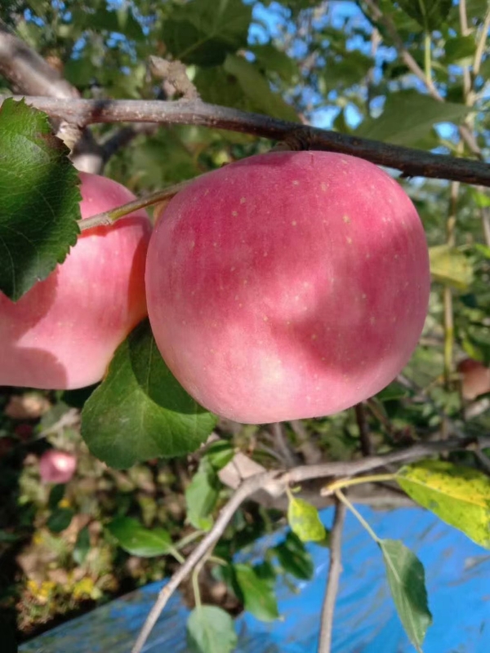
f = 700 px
<question>Say the depth of the yellowing leaf at (450, 267). Answer in inches.</question>
<answer>13.3</answer>
<question>Say the depth of the green leaf at (142, 407). Answer in inches.</question>
<answer>9.0</answer>
<question>Say the depth of the apple at (288, 284). Answer in inches.</question>
<answer>7.2</answer>
<question>Say the depth of point (158, 378). Answer in inches.</question>
<answer>8.9</answer>
<question>Say the depth of point (122, 283). Answer in inches.</question>
<answer>8.6</answer>
<question>Say the depth of point (116, 232). Answer in inches.</question>
<answer>8.4</answer>
<question>Camera-to-point (317, 375) range, in inches?</question>
<answer>7.6</answer>
